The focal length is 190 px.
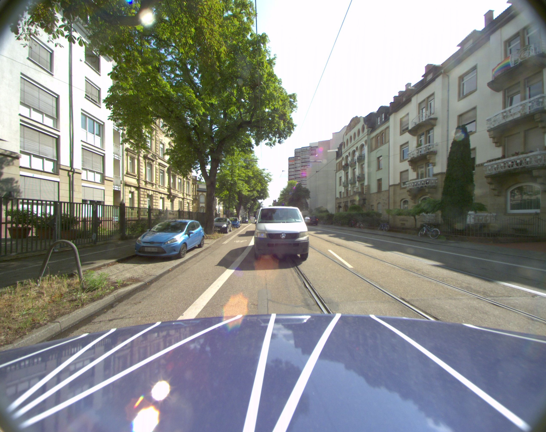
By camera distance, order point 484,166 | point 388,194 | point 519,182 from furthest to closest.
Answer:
point 388,194, point 484,166, point 519,182

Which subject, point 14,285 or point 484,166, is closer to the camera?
point 14,285

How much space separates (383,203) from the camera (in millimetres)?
28641

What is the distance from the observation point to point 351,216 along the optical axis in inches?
1041

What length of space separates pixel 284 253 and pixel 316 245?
5.54 metres

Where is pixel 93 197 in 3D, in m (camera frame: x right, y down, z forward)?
(-14.92, -1.67, 15.80)

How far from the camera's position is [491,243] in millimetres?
10623

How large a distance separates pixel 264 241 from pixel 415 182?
21932mm

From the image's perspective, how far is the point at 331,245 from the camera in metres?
10.7

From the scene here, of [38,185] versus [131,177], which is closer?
[38,185]

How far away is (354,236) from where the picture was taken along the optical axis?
1586 cm

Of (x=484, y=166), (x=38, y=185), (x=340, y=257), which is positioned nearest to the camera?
(x=340, y=257)

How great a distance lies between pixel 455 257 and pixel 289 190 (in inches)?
2630

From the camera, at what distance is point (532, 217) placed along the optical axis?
12.5m

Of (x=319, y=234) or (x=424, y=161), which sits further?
(x=424, y=161)

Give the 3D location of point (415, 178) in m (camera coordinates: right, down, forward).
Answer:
(16.40, -4.55, 22.29)

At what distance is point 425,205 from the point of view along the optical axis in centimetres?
1491

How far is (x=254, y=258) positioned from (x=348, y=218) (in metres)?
23.4

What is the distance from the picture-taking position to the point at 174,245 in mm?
7133

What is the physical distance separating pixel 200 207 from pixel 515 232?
164ft

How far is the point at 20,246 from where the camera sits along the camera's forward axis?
6396mm

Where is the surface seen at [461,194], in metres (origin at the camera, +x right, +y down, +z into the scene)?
(11.92, -1.49, 12.19)

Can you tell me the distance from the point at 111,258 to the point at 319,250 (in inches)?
331
